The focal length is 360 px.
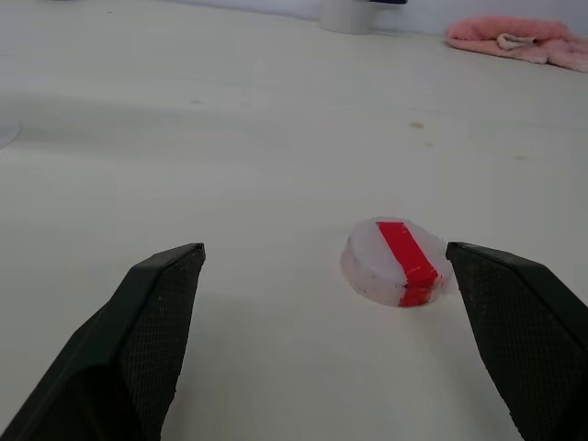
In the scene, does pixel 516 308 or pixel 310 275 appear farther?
pixel 310 275

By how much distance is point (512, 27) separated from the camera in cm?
52.4

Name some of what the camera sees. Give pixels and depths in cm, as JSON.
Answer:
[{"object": "cap", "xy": [397, 261], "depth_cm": 13.9}]

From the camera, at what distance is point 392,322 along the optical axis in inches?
5.04

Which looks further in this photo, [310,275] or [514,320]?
[310,275]

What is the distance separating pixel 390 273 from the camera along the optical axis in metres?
0.134

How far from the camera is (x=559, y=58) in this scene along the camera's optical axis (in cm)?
51.8

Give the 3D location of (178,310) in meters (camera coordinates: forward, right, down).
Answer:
(0.081, -0.024, 0.020)

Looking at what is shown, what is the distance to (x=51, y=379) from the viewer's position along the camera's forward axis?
0.186 ft

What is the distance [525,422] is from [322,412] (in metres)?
0.047

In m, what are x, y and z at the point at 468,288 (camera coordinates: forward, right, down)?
(0.092, 0.046, 0.017)

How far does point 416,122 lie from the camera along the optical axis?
0.284 metres

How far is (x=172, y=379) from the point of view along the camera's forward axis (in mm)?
76

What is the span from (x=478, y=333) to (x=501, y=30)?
60.1 cm

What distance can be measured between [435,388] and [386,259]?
0.050m

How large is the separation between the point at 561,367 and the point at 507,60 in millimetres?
611

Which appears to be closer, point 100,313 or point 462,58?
point 100,313

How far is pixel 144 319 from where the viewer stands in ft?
0.211
